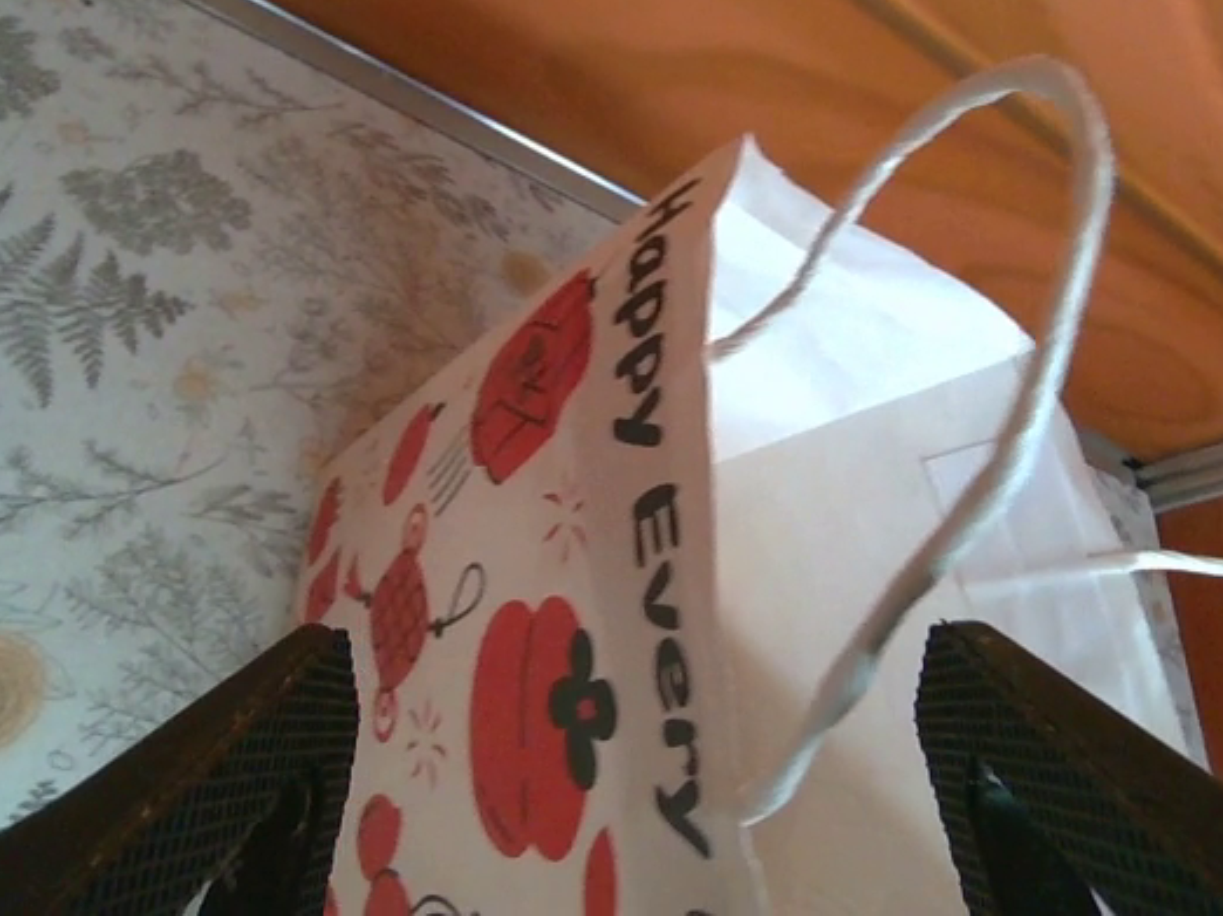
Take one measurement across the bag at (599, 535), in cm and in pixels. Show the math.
Actual size ≈ 26.6 cm
Opposite edges: (305, 572), (1086, 474)
Size in pixels = √((1086 − 305)² + (572 − 474)²) = 787 px
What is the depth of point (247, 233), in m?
0.414
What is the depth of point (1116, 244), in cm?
62.1
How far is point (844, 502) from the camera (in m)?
0.310
